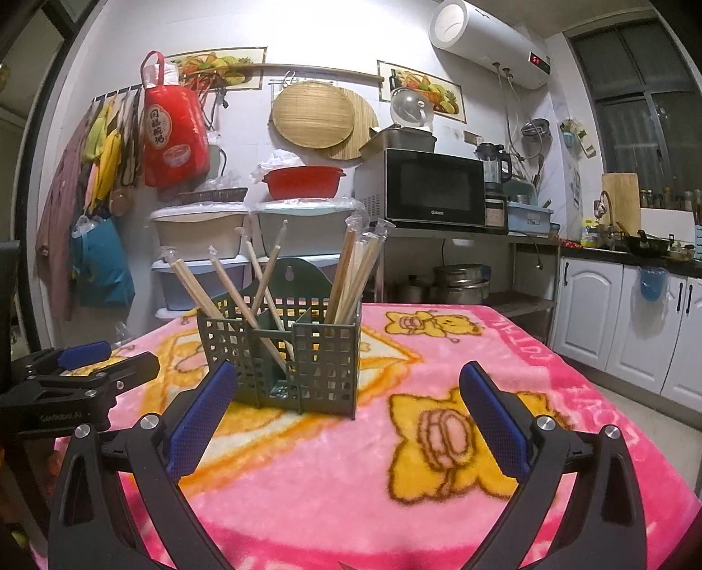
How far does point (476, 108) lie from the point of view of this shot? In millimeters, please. 1383 millimeters
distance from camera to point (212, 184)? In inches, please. 31.8 inches
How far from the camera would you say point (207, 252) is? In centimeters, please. 80.5 centimeters
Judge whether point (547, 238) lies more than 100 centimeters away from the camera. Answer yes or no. yes
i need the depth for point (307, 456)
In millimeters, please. 210 millimeters
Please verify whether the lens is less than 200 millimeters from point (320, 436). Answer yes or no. no
